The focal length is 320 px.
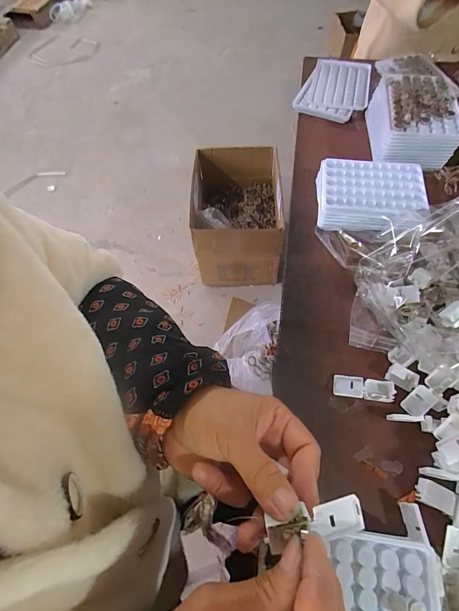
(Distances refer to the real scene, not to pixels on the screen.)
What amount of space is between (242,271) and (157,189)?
0.658 metres

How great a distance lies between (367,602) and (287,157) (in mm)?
1622

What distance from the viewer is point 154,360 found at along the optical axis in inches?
10.27

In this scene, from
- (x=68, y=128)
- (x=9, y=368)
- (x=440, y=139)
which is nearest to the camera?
(x=9, y=368)

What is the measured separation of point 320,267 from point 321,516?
9.96 inches

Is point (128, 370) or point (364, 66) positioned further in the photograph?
point (364, 66)

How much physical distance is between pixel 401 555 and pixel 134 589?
0.618ft

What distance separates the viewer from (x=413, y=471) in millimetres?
283

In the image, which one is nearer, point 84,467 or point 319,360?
point 84,467

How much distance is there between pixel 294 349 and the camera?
339 mm

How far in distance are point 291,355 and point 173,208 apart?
1.151 metres

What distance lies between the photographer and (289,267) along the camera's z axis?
0.373 m

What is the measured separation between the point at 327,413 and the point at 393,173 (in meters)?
0.302

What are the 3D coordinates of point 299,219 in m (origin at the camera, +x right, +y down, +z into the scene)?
(0.091, -0.112, 0.400)

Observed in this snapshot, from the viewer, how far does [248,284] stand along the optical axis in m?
1.164

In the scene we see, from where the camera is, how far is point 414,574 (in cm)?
23.3

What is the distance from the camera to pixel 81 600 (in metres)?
0.207

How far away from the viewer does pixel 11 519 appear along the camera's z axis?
0.146m

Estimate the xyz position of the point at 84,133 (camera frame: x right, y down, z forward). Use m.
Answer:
(-0.752, -0.905, 1.668)

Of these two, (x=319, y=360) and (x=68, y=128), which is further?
(x=68, y=128)

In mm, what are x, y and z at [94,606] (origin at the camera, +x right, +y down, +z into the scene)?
(-79, 177, 213)

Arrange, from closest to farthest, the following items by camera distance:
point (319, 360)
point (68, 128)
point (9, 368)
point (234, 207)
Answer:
point (9, 368) → point (319, 360) → point (234, 207) → point (68, 128)

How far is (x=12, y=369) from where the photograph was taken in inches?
7.55
